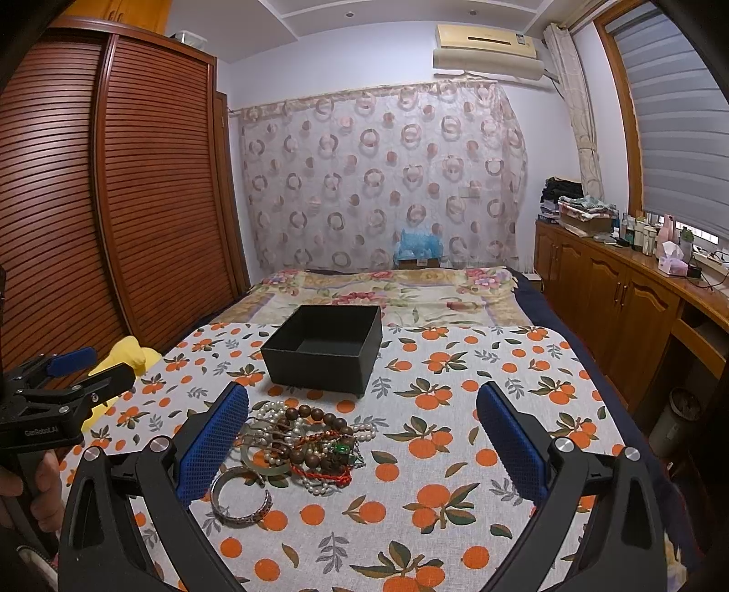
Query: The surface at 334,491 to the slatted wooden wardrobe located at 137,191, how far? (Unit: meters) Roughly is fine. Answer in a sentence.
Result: A string stretched from the surface at 334,491 to the slatted wooden wardrobe located at 137,191 would measure 1.14 meters.
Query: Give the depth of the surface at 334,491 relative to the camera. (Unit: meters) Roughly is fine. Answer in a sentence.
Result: The distance between the lens and the surface at 334,491 is 0.21 meters.
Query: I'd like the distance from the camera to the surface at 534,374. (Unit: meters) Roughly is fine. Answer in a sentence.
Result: From where the picture was taken, the surface at 534,374 is about 0.31 meters away.
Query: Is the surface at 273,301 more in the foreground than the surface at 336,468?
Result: Nope
